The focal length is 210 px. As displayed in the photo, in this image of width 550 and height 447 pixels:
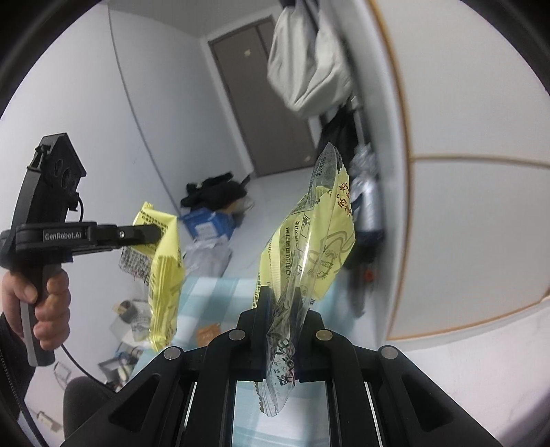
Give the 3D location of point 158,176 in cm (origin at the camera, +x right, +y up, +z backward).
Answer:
(-81.9, 41.2, -119.6)

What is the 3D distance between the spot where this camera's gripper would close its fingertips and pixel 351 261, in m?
0.484

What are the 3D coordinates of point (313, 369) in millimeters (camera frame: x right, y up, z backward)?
(11, -46, -64)

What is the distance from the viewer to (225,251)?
4.181 feet

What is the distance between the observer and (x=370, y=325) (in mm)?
719

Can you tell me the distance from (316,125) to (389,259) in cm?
205.6

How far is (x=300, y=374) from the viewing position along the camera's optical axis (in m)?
0.064

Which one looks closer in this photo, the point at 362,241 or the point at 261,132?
the point at 362,241

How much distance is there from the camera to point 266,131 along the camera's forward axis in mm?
2172

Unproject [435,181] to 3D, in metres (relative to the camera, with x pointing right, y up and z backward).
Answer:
(0.232, 0.086, -0.250)

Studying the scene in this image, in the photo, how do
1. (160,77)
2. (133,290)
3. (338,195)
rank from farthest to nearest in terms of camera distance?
1. (160,77)
2. (133,290)
3. (338,195)

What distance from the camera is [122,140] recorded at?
88.7 cm

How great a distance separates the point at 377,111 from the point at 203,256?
3.784 ft

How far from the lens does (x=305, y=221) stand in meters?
0.104

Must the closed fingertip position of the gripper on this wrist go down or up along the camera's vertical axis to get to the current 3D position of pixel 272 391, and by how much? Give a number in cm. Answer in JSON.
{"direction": "down", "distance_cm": 4.4}

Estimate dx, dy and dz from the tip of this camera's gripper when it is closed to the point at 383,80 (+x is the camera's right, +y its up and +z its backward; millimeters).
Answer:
(127, 235, -59)

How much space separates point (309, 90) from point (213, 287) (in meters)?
0.524

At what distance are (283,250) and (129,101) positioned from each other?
4.987 feet

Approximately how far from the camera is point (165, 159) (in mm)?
1249

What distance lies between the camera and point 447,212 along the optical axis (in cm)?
27.2

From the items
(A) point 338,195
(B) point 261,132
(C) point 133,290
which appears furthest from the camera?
(B) point 261,132

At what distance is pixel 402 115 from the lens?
20.9 cm

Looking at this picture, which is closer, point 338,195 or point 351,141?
point 338,195

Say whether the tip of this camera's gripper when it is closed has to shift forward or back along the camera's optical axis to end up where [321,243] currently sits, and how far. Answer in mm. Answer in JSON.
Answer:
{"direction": "back", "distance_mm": 32}

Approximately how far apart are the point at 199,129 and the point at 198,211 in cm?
89.1

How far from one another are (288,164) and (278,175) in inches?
6.81

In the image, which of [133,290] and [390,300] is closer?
[390,300]
